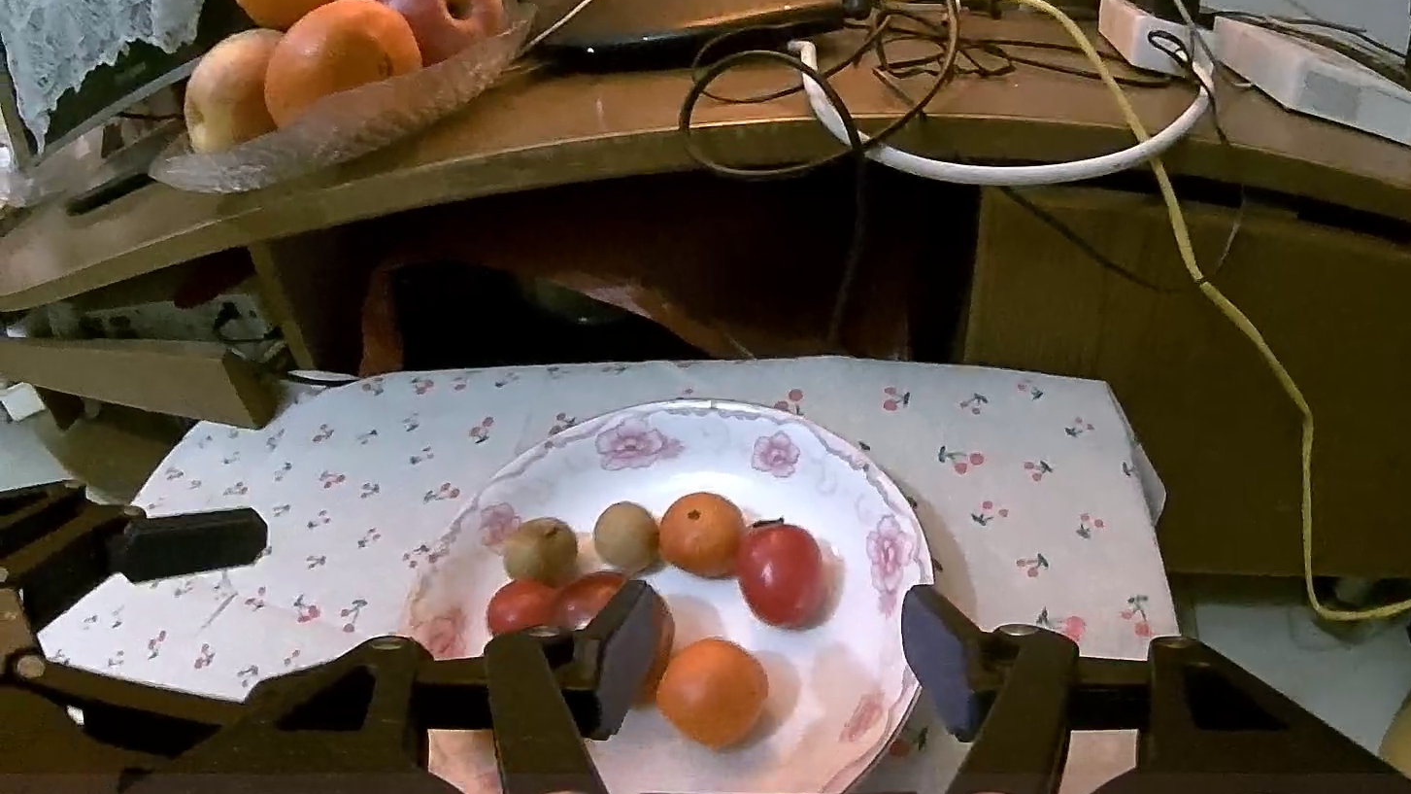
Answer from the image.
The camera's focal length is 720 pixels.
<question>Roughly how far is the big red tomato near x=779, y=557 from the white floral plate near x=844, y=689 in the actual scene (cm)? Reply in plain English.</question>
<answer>The 3D distance between the big red tomato near x=779, y=557 and the white floral plate near x=844, y=689 comes to 4.9 cm.</answer>
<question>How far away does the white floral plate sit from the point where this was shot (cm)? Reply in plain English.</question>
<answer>From the lens, the white floral plate is about 21.1 cm away.</answer>
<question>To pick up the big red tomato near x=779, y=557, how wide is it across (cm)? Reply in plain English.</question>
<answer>To grasp the big red tomato near x=779, y=557, the gripper must open about 2.8 cm.</answer>
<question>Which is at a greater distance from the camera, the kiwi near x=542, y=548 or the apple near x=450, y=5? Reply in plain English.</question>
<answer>Out of the kiwi near x=542, y=548 and the apple near x=450, y=5, the one further from the camera is the apple.</answer>
